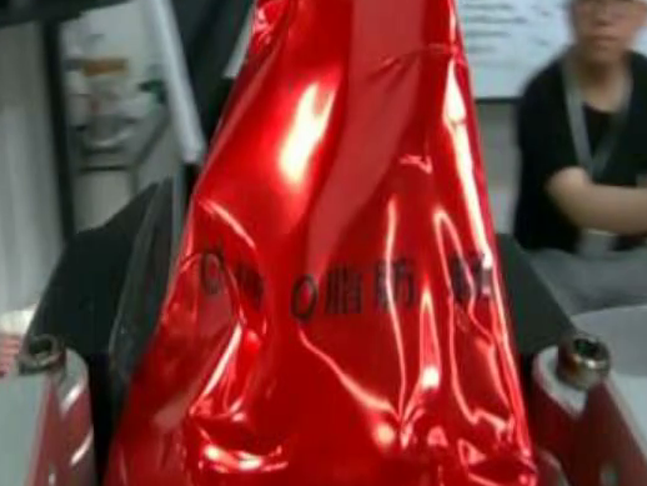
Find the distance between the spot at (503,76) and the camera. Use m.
Around 2.672 meters.
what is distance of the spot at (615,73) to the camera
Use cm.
About 170.9 centimeters.
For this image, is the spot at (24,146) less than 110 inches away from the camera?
Yes
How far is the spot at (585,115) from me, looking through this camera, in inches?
Around 68.5 inches.
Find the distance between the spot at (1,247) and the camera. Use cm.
Roughly 103.8 centimeters from the viewpoint.
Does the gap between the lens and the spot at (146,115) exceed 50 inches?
Yes
